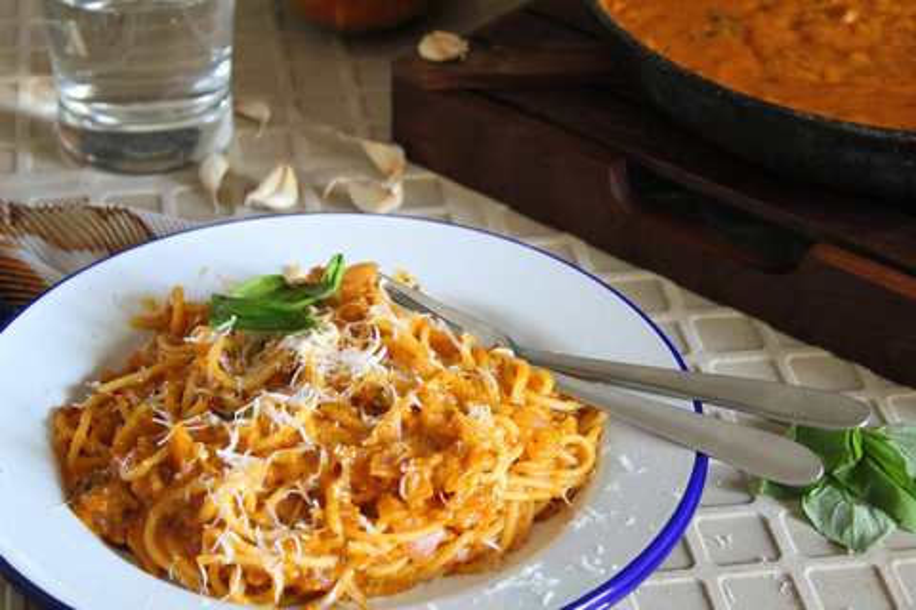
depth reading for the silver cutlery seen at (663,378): 82.6 centimeters
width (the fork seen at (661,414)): 2.1 centimeters
